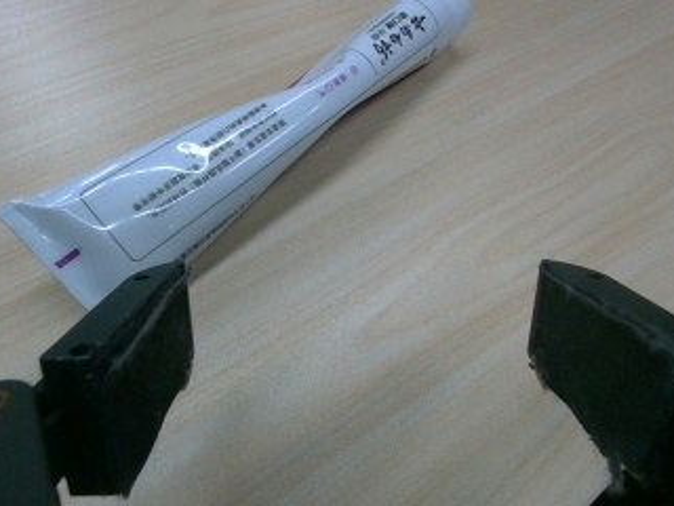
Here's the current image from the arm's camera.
Prompt: Can you tell how far the spot at (426,372) is from the camera, in cm? Format: JSON
Response: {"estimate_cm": 13.0}

Prompt: what's the real distance the spot at (432,361) to the spot at (249,275)
I need it in cm. Format: JSON
Response: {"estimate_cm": 6.1}

Prompt: How far into the scene is the spot at (249,275), counting from the camera, in cm? Format: JSON
Response: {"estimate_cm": 14.3}

Prompt: What's the distance between the spot at (632,76) and the spot at (672,268), in cm? Format: JSON
Response: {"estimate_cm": 11.0}

Prompt: The spot at (426,372) to the spot at (375,306), how far, in cm? Format: JSON
Response: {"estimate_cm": 2.4}

Prompt: Are the camera and the spot at (632,76) less than 47 cm apart? Format: JSON
Response: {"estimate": true}

Prompt: If I'm looking through this camera, how far away is the spot at (672,268), in cm? Format: JSON
Response: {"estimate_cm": 15.6}

Prompt: Camera-to-spot at (432,361) range, in cm? Format: JSON
Response: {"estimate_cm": 13.2}

